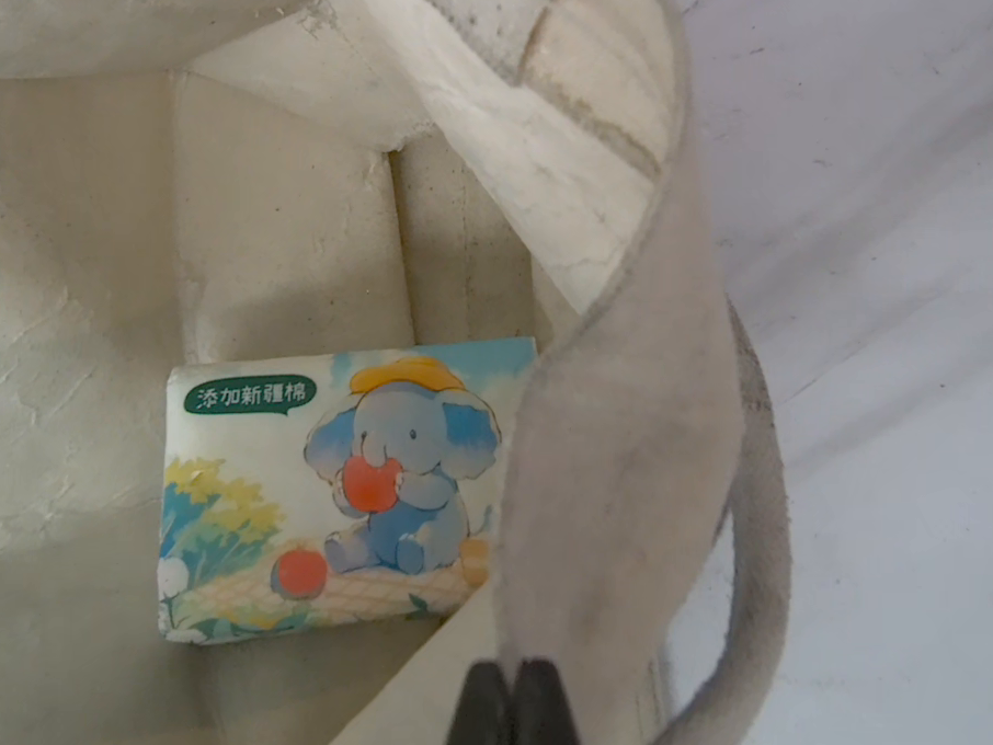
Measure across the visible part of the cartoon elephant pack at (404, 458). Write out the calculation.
True size ≈ 6.9 cm
Opposite edges: (386, 364), (426, 570)
Size in the image = √((426 - 386)² + (570 - 364)²) = 210 px
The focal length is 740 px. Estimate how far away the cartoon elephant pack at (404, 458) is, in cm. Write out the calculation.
Depth = focal length · true size / size in the image = 740 · 6.9 / 210 = 24.3 cm
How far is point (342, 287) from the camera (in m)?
0.330
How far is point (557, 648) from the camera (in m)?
0.105
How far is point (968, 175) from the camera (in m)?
0.288
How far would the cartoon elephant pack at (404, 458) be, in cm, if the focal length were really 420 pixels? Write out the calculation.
Depth = focal length · true size / size in the image = 420 · 6.9 / 210 = 13.8 cm
